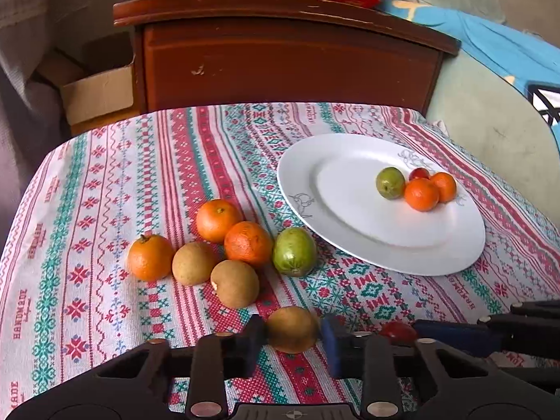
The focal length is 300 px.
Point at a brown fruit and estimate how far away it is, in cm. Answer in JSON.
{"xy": [235, 281], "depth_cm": 16.6}
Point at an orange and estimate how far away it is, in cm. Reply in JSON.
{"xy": [248, 242], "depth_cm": 18.3}
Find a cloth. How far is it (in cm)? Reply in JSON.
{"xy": [69, 308], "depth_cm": 15.4}
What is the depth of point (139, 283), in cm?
17.8
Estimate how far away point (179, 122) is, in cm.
30.5
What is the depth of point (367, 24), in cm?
30.0
